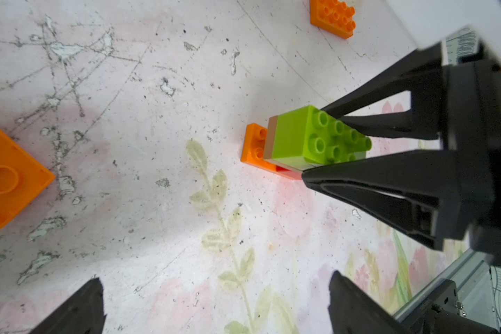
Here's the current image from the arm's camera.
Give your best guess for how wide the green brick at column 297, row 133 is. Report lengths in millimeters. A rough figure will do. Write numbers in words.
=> Thirty-six millimetres.
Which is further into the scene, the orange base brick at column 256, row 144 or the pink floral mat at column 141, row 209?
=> The orange base brick.
